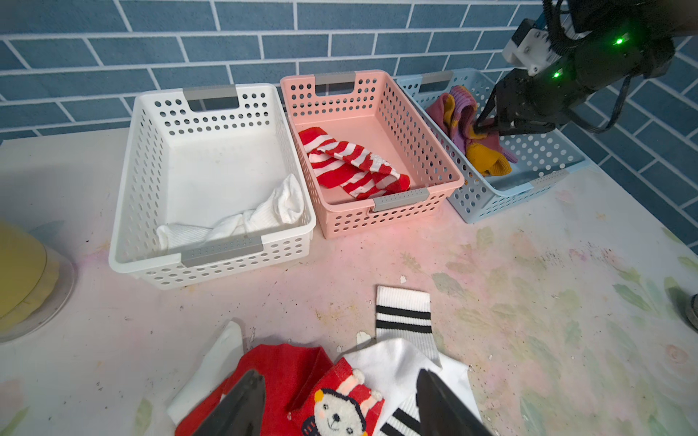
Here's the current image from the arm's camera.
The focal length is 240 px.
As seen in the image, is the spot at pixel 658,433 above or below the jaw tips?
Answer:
below
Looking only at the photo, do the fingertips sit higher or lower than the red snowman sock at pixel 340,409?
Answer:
higher
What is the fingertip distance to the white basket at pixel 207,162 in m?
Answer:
0.433
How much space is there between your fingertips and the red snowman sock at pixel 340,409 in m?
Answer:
0.178
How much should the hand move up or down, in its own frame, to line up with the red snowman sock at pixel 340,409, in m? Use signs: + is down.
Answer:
0.161
